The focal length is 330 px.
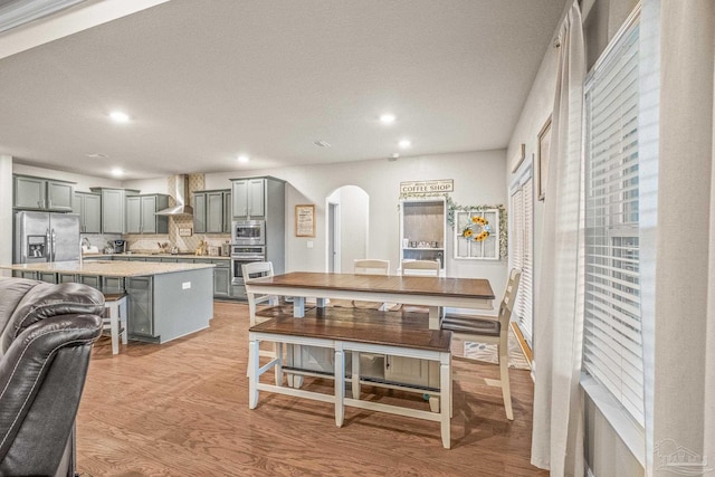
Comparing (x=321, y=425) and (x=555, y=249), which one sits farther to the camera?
(x=321, y=425)

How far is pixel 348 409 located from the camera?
245 centimetres

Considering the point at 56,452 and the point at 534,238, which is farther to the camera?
the point at 534,238

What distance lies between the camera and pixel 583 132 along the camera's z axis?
1.64m

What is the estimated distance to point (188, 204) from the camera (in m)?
7.20

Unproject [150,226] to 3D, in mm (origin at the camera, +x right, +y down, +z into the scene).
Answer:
(-4516, -268, 7277)

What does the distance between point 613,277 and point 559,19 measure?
5.54 feet

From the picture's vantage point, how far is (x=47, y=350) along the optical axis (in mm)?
1127

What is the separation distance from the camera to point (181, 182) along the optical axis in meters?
7.14

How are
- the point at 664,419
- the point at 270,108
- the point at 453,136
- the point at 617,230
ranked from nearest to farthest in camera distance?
the point at 664,419
the point at 617,230
the point at 270,108
the point at 453,136

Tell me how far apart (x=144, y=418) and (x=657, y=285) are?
2.89 meters

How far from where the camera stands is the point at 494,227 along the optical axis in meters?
5.21

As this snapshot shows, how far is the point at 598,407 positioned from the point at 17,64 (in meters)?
4.35

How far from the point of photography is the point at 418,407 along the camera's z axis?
8.01 ft

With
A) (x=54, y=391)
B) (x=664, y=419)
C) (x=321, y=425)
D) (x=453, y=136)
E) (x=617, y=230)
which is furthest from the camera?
(x=453, y=136)

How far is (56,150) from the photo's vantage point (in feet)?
17.0

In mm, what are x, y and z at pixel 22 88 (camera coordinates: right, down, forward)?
(-3021, -1352, 3016)

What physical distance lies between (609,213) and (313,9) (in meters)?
1.95

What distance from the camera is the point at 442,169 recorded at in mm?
5520

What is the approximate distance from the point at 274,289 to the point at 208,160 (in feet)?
14.1

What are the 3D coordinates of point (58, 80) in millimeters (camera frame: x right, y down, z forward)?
(-2564, -1352, 2865)

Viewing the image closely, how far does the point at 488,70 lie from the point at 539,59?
0.36m

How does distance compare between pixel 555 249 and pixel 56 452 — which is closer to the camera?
pixel 56 452
